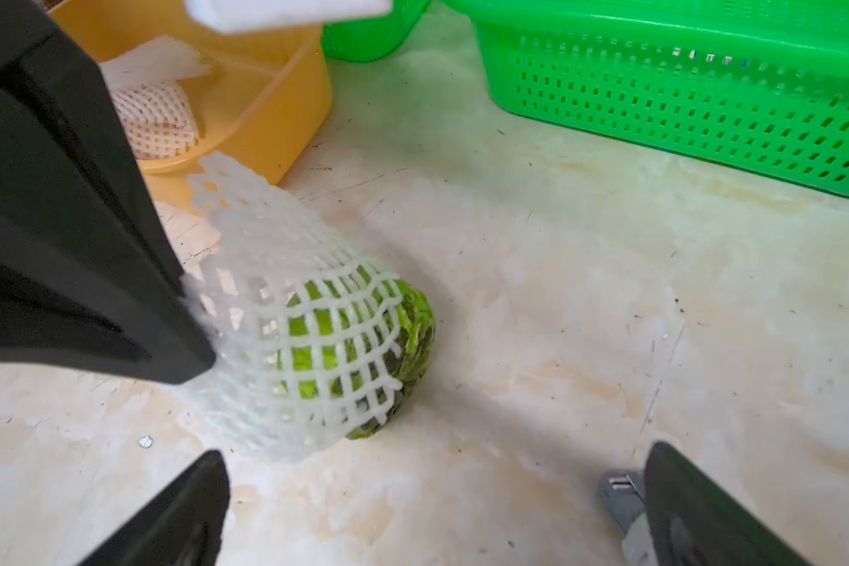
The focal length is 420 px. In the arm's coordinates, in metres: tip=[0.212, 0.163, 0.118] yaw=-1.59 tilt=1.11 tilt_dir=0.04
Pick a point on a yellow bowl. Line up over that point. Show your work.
Yellow bowl: pixel (277, 89)
Going straight down, the gripper lands at: (456, 524)
Gap right in the image ≈ -0.098 m
Gap up in the image ≈ 0.201 m
Image right, in the arm's axes = (cos(yaw), sin(yaw)) = (cos(-1.59), sin(-1.59)) = (-0.019, -1.000)
Image up, in the arm's axes = (-sin(yaw), cos(yaw)) = (1.000, -0.019)
Move = gap right × image right + gap up × image up = -0.098 × (-0.019, -1.000) + 0.201 × (1.000, -0.019) = (0.203, 0.094) m
Target = tip + move = (0.212, 0.163) + (0.203, 0.094) = (0.415, 0.257) m
Distance to move = √(0.203² + 0.094²) = 0.224 m
Lined up to begin with (within 0.02 m)? 0.224 ≥ 0.02, so no
